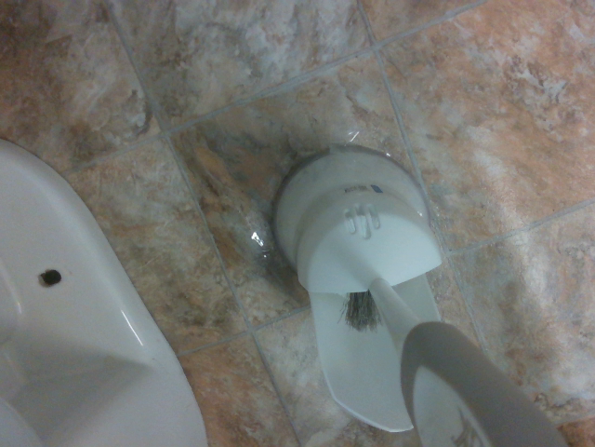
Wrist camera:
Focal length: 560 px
The spot at pixel (x=138, y=426) — depth? Reply in plain English. From the lens, the spot at pixel (x=138, y=426) is about 0.472 m away.
Is the camera closer to the spot at pixel (x=196, y=20) than to the spot at pixel (x=333, y=428)? Yep
If you measured straight from the spot at pixel (x=196, y=20) to the spot at pixel (x=129, y=194) with a ruler, what would you get? Reply in plain English. The distance of the spot at pixel (x=196, y=20) from the spot at pixel (x=129, y=194) is about 0.161 m.
Range to the spot at pixel (x=239, y=86)? Reply in plain English. The depth of the spot at pixel (x=239, y=86) is 0.485 m.
Depth reading at the spot at pixel (x=183, y=312)? Reply in plain English. The spot at pixel (x=183, y=312) appears at a camera distance of 0.529 m.
